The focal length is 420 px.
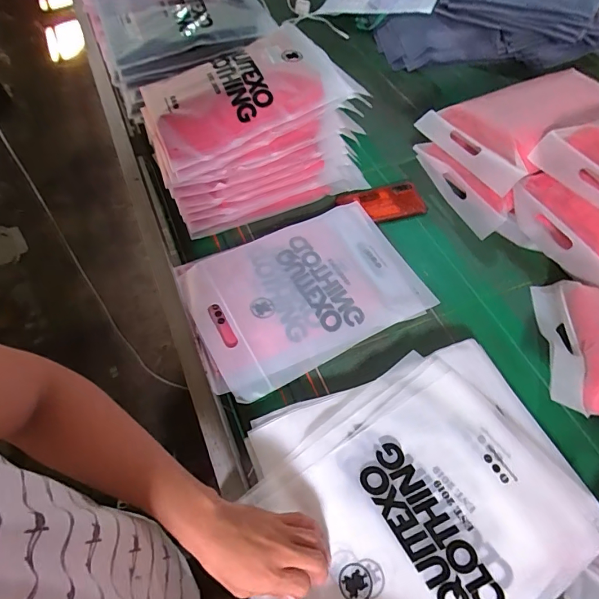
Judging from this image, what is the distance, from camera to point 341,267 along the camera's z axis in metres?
0.688

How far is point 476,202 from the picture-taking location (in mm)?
780

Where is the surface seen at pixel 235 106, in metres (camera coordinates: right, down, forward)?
(-0.105, -0.315, 0.682)

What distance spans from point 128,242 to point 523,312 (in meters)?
1.702

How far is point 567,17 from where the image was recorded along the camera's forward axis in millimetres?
915

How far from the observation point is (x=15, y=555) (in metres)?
0.252

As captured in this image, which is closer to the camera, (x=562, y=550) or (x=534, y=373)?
(x=562, y=550)

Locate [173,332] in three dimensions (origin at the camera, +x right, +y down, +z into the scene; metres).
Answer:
(-0.207, 0.054, 0.687)

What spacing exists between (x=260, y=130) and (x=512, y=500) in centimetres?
62.9

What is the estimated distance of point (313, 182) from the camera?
77.0 centimetres

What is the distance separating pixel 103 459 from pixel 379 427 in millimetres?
322

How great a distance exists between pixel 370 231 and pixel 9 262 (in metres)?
1.723

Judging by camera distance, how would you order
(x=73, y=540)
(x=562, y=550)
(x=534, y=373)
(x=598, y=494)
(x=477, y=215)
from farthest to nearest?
1. (x=477, y=215)
2. (x=534, y=373)
3. (x=598, y=494)
4. (x=562, y=550)
5. (x=73, y=540)

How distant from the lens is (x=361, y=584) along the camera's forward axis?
17.86 inches

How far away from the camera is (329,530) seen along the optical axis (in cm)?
48.2

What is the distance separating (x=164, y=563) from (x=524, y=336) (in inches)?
23.14

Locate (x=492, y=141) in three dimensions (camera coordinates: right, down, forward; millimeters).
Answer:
(322, -264, 699)

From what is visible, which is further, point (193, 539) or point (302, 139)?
point (302, 139)

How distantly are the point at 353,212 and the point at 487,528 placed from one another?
1.742 ft

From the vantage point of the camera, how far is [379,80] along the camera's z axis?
3.429 ft

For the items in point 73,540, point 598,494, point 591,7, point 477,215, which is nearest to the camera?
point 73,540

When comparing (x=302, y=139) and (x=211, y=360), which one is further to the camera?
(x=302, y=139)

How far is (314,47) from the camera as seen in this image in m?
0.718
